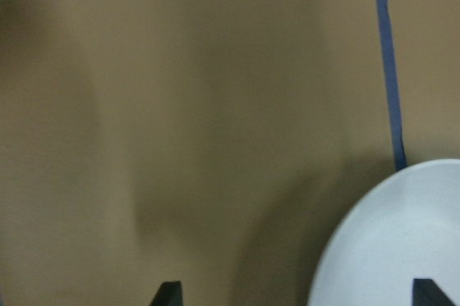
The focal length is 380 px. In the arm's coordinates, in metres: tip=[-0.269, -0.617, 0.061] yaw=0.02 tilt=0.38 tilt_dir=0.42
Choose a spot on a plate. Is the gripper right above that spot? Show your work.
Plate: pixel (444, 221)
Spot straight below the gripper: (247, 254)
Gap right in the image ≈ 0.146 m
Gap up in the image ≈ 0.009 m
Image right, in the arm's axes = (cos(yaw), sin(yaw)) = (cos(0.02), sin(0.02)) = (1.000, 0.020)
Image up, in the arm's axes = (-sin(yaw), cos(yaw)) = (-0.020, 1.000)
Move = gap right · image right + gap up · image up = 0.146 · (1.000, 0.020) + 0.009 · (-0.020, 1.000) = (0.146, 0.012) m
Target = tip + move = (-0.269, -0.617) + (0.146, 0.012) = (-0.123, -0.605) m
Length of the move = √(0.146² + 0.012²) = 0.146 m
Lined up (within 0.02 m)? 0.146 ≥ 0.02, so no
